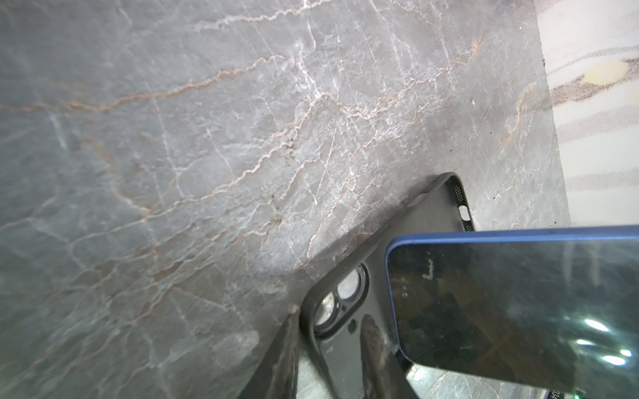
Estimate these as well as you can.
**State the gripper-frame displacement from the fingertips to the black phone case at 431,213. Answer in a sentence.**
The move is 7.4 centimeters to the right, 0.9 centimeters up and 7.1 centimeters forward.

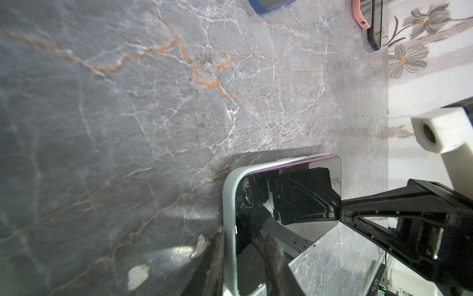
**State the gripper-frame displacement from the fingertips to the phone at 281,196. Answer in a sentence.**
The move is 3.0 centimeters to the right, 0.3 centimeters up and 3.0 centimeters forward.

